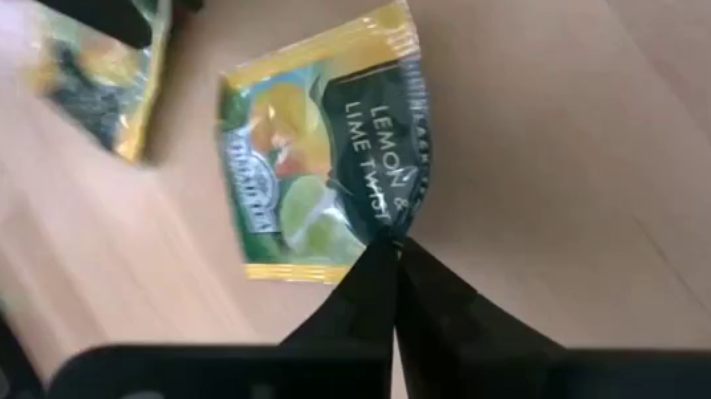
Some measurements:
[request] dist the surface at [519, 253] to the surface at [244, 36], in millimeters? Use a full sentence.
[reply] The actual distance between the surface at [519, 253] and the surface at [244, 36] is close to 97 mm.
[request] Based on this photo, what's the distance between the surface at [510, 138] and the surface at [268, 298], in millimeters? Use a full sentence.
[reply] The distance of the surface at [510, 138] from the surface at [268, 298] is about 94 mm.
[request] I wonder if the surface at [356, 119] is further away from the camera than the surface at [244, 36]. Write 1 for yes and 0 for no.
[reply] 0
[request] Estimate how far the surface at [356, 119] lies from the surface at [147, 117] in the physical scene. [millimeters] Use a full sentence.
[reply] The distance from the surface at [147, 117] to the surface at [356, 119] is 85 mm.
[request] The surface at [519, 253] — depth, in millimeters? Tell me briefly.
[reply] The scene depth at the surface at [519, 253] is 104 mm.
[request] Between the surface at [510, 138] and the surface at [187, 366], which is further from where the shot was taken? Use a full sentence.
[reply] Comparing how far the surface at [187, 366] and the surface at [510, 138] are from the camera, the farther is the surface at [510, 138].
